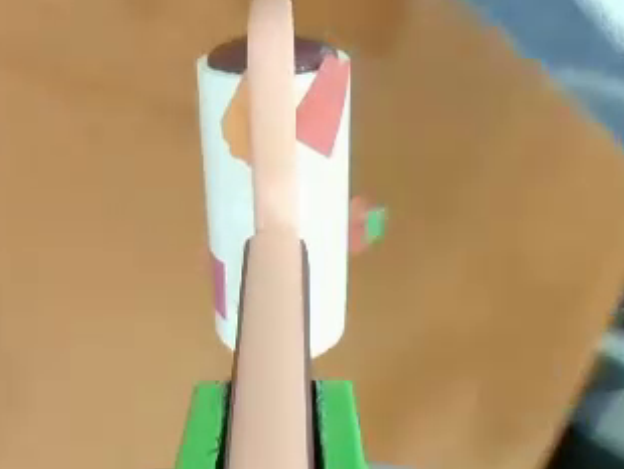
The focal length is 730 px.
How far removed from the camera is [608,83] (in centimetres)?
251.6

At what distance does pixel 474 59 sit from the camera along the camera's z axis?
644 mm

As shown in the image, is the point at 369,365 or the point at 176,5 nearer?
the point at 176,5

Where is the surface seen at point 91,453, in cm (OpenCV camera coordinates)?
(-16.4, 16.6, 51.5)

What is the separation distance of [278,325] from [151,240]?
36.2 centimetres

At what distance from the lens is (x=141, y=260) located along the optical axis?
0.492 metres

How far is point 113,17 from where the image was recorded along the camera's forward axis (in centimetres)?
42.5

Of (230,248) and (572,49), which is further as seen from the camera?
(572,49)

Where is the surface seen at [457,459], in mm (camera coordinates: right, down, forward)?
(181, 276, 858)

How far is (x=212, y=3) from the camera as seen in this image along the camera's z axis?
1.529 feet

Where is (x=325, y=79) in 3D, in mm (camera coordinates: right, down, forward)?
(4, -39, 182)

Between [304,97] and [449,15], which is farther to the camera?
[449,15]

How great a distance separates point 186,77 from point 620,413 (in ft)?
9.760

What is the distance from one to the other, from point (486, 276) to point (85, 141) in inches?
18.55

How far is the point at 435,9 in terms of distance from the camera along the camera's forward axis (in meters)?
0.594

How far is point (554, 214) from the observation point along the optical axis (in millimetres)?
818

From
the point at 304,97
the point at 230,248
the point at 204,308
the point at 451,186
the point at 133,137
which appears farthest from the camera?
the point at 451,186

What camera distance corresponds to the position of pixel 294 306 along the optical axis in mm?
153

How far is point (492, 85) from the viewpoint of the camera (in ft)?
2.204

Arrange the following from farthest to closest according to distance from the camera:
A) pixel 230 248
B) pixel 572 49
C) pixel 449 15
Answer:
pixel 572 49, pixel 449 15, pixel 230 248

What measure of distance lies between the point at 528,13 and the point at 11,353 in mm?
1987

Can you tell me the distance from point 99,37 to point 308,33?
16.1 centimetres

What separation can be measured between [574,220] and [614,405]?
92.62 inches
